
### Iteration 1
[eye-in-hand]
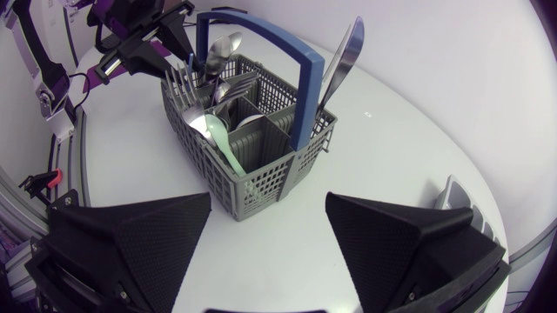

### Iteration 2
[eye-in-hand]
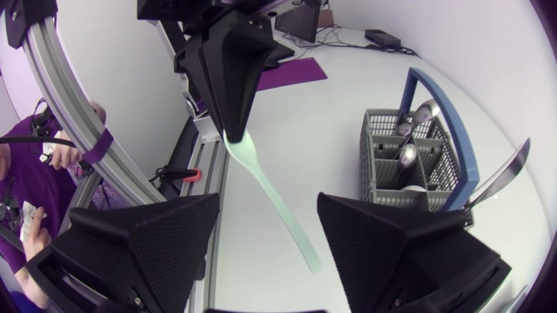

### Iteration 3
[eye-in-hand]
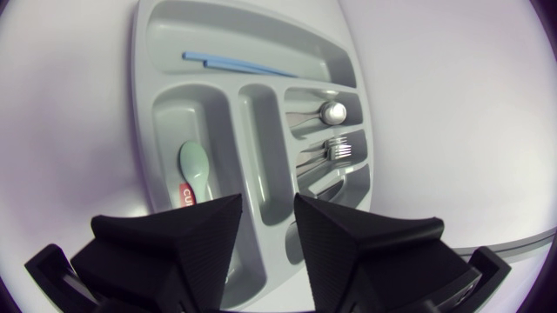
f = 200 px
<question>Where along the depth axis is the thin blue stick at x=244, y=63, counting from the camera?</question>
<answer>About 20.2cm</answer>
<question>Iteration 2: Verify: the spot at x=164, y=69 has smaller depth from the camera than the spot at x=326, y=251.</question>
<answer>No</answer>
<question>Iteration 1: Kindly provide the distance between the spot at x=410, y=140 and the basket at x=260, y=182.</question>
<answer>About 43.8cm</answer>
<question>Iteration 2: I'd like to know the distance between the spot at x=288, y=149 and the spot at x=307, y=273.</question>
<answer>About 27.4cm</answer>
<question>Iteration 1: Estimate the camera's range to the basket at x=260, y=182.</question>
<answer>About 19.0cm</answer>
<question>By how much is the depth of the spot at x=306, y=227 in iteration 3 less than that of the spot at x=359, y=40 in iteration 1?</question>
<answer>8.7cm</answer>
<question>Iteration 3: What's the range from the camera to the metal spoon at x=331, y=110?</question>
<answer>About 32.2cm</answer>
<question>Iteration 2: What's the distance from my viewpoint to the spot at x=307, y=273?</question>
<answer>About 25.2cm</answer>
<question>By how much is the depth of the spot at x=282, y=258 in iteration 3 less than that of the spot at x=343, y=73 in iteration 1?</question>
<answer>3.2cm</answer>
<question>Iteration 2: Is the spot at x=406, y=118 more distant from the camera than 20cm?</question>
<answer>Yes</answer>
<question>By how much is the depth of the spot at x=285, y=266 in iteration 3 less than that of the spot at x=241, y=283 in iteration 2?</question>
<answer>8.8cm</answer>
